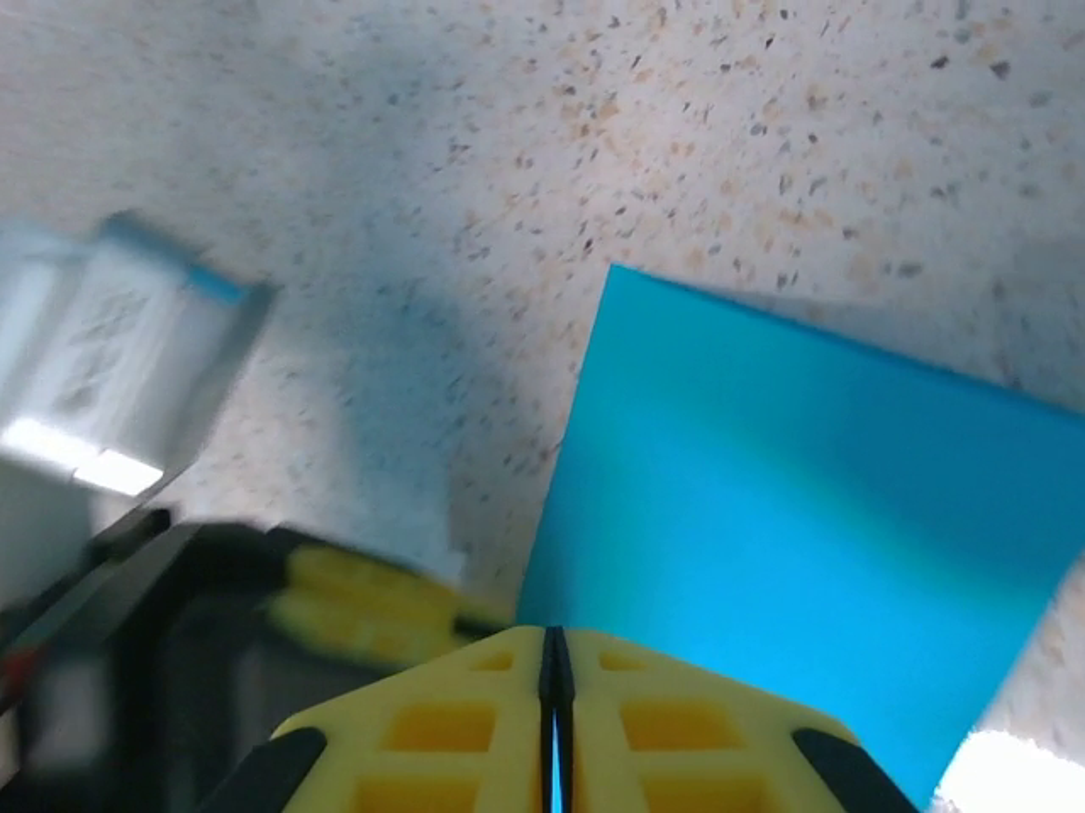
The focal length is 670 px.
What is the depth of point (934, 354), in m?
0.109
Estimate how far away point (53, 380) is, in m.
0.101
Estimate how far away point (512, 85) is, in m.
0.155
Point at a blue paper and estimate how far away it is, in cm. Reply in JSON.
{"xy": [838, 524], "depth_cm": 12.1}
